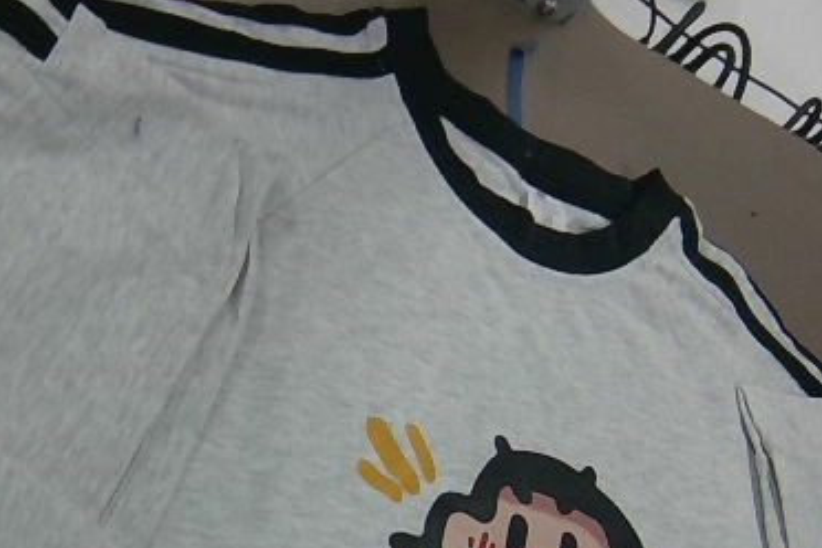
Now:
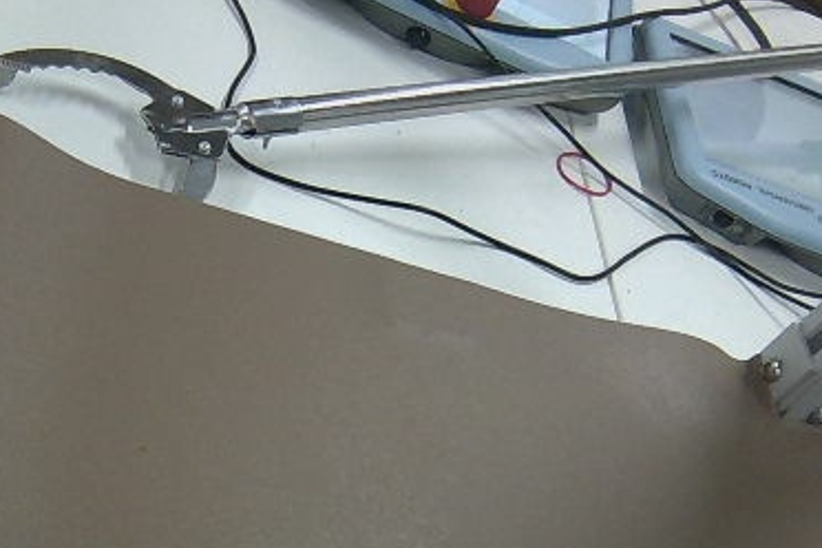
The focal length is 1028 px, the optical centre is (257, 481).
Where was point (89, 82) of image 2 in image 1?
out of view
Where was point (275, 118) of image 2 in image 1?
out of view
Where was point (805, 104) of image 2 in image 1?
out of view
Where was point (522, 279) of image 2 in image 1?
out of view
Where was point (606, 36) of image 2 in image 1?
out of view
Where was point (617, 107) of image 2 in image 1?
out of view
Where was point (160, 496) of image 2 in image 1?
out of view
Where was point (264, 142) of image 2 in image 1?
out of view
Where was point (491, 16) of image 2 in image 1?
out of view
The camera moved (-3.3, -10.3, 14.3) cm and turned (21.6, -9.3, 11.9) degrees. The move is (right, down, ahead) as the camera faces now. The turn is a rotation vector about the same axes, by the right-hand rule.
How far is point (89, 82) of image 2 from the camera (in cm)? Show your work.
Match in image 1: out of view, so can't triangulate
Estimated depth: about 56.5 cm
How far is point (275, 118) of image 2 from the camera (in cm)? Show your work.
Match in image 1: out of view, so can't triangulate
Estimated depth: about 55.0 cm
